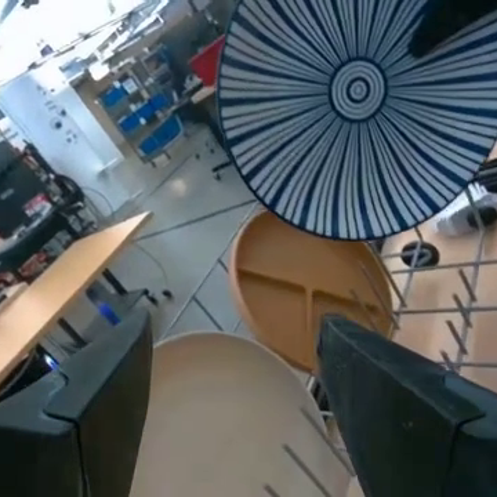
Which half of a non-mirrored copy of this photo contains the part of the blue-white striped dish near column 362, row 124, right or left?
Right.
As a diptych made by cutting this image in two, which panel shows the part of the blue-white striped dish near column 362, row 124, right or left?
Right.
